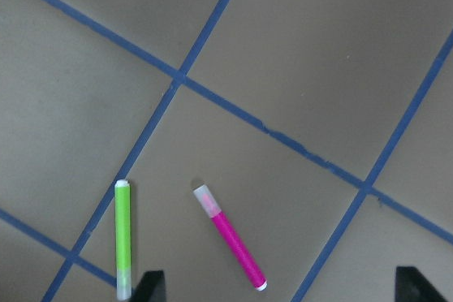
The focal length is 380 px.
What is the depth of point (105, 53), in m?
0.42
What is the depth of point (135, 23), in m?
0.42
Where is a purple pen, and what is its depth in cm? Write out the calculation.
Location: (202, 193)
Edge pixels: (198, 187), (264, 289)
Size in pixels = √((264 − 198)² + (289 − 187)²) = 121 px
True size ≈ 13.5 cm
Depth = focal length × true size ÷ size in pixels = 380 × 13.5 ÷ 121 = 42.4 cm
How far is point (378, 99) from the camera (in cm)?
41.3
